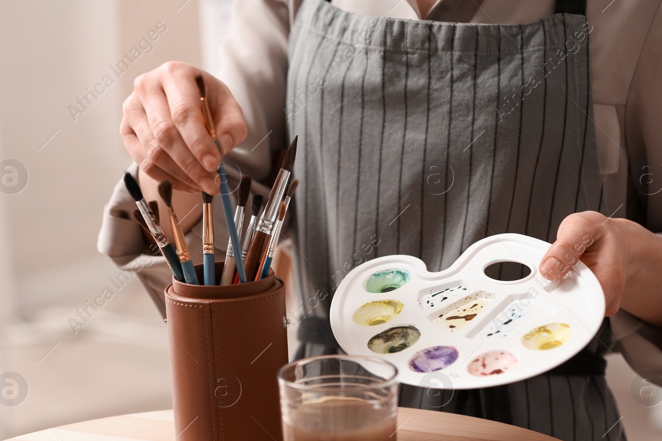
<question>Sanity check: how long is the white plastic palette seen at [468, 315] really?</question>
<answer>about 0.205 meters</answer>
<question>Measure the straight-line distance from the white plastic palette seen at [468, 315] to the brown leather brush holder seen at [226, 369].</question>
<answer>about 0.188 meters</answer>
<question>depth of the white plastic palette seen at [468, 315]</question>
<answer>about 0.894 meters</answer>
